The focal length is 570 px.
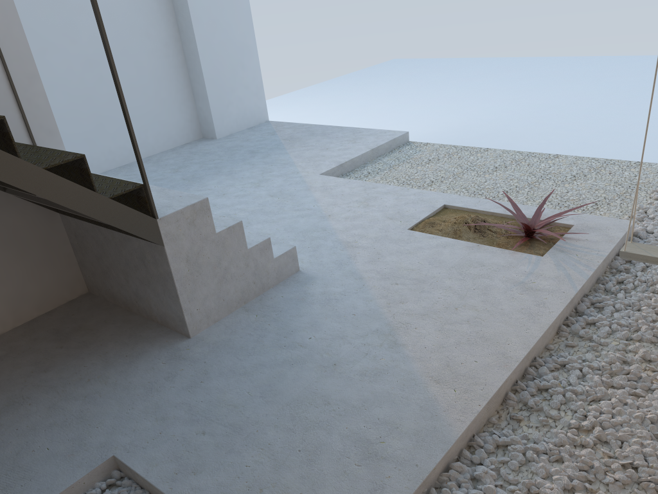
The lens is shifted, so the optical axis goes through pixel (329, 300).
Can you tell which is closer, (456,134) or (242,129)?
(242,129)

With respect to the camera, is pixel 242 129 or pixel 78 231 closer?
pixel 78 231

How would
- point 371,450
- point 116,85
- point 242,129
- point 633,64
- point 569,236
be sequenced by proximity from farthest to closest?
point 633,64 > point 242,129 > point 569,236 > point 116,85 > point 371,450

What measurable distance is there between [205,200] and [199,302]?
578 millimetres

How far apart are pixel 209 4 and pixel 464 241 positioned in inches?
194

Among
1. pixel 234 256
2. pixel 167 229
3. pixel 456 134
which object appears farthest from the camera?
pixel 456 134

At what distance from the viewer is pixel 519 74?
41.4 ft

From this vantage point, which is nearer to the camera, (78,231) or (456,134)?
(78,231)

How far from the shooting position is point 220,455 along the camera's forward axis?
7.90ft

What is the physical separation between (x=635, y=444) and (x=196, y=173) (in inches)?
200

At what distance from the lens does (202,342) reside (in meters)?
3.19

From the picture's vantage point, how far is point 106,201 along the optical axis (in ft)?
8.70

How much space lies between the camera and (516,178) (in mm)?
5192

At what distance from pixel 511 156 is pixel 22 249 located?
4512 millimetres

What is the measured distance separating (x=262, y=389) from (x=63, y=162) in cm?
136

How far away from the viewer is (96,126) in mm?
6445

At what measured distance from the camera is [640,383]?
264cm

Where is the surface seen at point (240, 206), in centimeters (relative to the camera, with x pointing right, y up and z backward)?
(-79, 84, -507)

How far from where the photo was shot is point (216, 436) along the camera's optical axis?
251 centimetres

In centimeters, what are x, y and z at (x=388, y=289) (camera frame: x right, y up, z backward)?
(36, 7, -347)

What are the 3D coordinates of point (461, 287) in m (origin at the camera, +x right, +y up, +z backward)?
(0.79, 0.08, -3.39)

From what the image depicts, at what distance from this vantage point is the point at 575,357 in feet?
9.35

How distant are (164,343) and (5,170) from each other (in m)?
1.27
